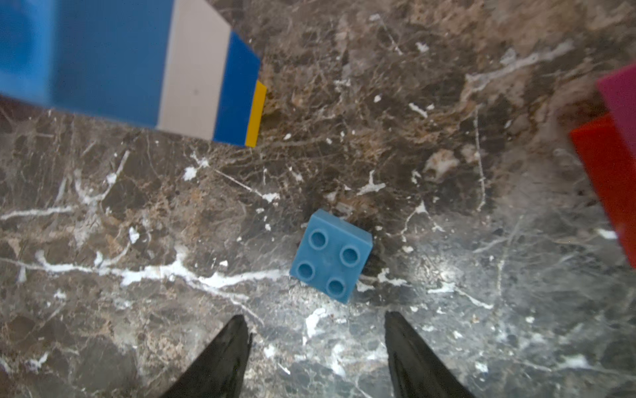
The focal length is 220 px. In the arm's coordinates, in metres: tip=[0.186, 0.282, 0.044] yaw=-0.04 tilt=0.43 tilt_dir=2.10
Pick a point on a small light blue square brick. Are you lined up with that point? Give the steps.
Small light blue square brick: at (330, 256)
Where the gripper would land: (326, 303)
Error right in the picture ≈ 0.002 m
Error up in the picture ≈ 0.023 m
Picture right, in the arm's axes = (cos(yaw), sin(yaw)) = (cos(-0.04), sin(-0.04)) = (0.999, -0.040)
Picture up, in the arm's axes = (-sin(yaw), cos(yaw)) = (0.040, 0.999)
Move = error right × picture right + error up × picture up = 0.002 × (0.999, -0.040) + 0.023 × (0.040, 0.999) = (0.003, 0.023) m
New position = tip + move = (0.186, 0.282) + (0.003, 0.023) = (0.189, 0.305) m
Distance to move = √(0.003² + 0.023²) = 0.023 m
Lined up (within 0.02 m)? 0.023 ≥ 0.02, so no
